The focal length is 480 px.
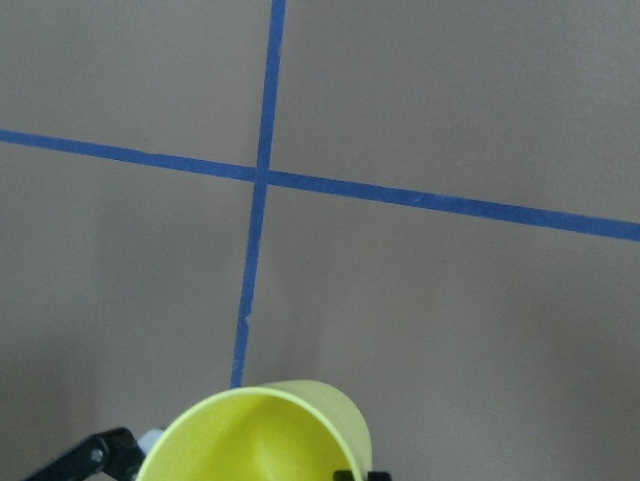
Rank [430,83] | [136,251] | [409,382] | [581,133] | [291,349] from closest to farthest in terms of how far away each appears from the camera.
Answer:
1. [581,133]
2. [430,83]
3. [409,382]
4. [291,349]
5. [136,251]

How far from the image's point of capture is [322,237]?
0.326 m

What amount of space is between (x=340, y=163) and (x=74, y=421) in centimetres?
32.0

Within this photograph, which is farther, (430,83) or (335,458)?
(430,83)

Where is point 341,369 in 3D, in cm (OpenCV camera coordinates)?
(1.5, 8.8, 33.0)

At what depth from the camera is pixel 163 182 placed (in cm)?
36.3

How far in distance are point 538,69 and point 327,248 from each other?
0.166m

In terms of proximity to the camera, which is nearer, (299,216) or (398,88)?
(398,88)

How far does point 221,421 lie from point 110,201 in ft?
0.811

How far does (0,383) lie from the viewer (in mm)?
439

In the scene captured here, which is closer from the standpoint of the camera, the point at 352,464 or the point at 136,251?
the point at 352,464

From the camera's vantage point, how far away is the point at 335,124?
0.316 m

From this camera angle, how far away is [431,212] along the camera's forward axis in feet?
0.986

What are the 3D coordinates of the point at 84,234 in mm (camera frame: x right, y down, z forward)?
(-192, -5, 393)

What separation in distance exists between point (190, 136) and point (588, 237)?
27.0 centimetres

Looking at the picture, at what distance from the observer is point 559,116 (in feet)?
0.895

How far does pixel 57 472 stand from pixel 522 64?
32.2 centimetres

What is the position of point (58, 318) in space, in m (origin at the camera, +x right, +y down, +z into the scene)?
(-0.222, 0.066, 0.410)

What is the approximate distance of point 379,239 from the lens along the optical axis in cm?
31.3

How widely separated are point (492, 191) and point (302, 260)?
131 millimetres

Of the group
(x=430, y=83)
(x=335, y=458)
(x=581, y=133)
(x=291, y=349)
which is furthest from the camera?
(x=291, y=349)

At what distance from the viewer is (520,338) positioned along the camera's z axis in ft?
0.954

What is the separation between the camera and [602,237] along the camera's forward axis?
272mm
